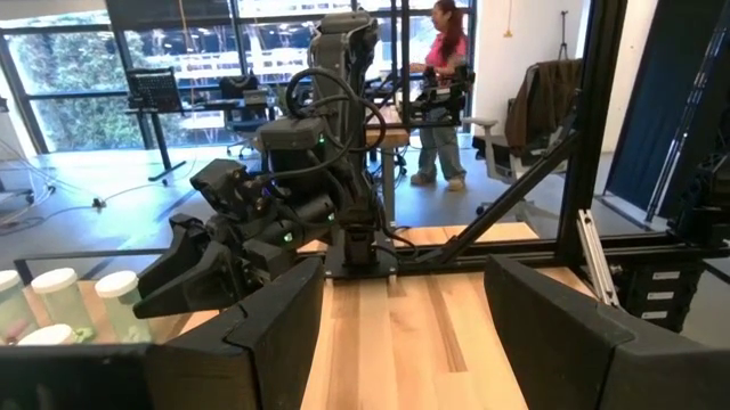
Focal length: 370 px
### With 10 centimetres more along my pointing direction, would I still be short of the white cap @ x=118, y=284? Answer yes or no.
yes

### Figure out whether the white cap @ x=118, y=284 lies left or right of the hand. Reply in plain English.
With the gripper as reference, the white cap @ x=118, y=284 sits to the left.

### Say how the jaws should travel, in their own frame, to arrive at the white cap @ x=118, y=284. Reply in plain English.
In gripper coordinates, the offset from the fingertips to the white cap @ x=118, y=284 is 21.7 centimetres to the left, 10.6 centimetres down and 16.4 centimetres forward.

